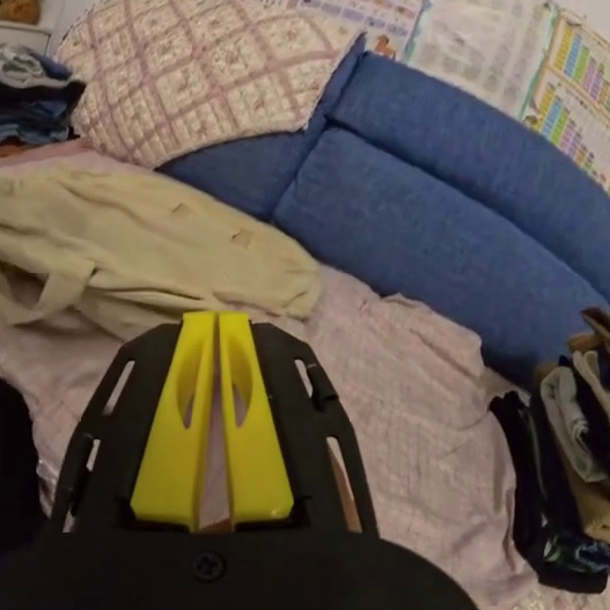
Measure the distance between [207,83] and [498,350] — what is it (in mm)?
1137

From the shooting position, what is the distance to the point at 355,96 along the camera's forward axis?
0.885 meters

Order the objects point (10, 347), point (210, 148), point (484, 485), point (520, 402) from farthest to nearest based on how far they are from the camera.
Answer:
point (210, 148)
point (520, 402)
point (484, 485)
point (10, 347)

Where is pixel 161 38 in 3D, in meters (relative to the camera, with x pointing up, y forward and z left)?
(0.925, 0.829, 0.434)

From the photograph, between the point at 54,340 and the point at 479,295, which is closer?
the point at 54,340

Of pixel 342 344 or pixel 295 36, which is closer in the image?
pixel 342 344

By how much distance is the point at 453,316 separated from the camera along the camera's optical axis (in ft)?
2.805

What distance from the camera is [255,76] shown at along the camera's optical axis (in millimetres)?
825

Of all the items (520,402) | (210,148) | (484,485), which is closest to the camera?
(484,485)

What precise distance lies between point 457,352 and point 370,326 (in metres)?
0.245

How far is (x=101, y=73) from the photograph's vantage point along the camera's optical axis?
2.810 ft

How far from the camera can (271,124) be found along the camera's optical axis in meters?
0.850

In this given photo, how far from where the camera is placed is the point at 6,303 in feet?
1.076

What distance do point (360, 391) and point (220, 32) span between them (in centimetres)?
109.8

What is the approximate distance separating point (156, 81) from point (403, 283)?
3.182ft

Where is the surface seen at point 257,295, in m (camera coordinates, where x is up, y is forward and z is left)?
(0.018, 0.619, 0.090)

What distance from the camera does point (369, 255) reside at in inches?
33.79

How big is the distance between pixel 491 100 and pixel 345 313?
3.768 feet

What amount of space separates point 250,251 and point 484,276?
0.620m

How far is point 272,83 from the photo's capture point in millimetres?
830

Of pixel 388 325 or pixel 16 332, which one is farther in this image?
pixel 388 325

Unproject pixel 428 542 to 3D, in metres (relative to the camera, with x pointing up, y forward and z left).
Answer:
(-0.304, 0.354, -0.180)

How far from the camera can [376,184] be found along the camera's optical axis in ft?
2.760
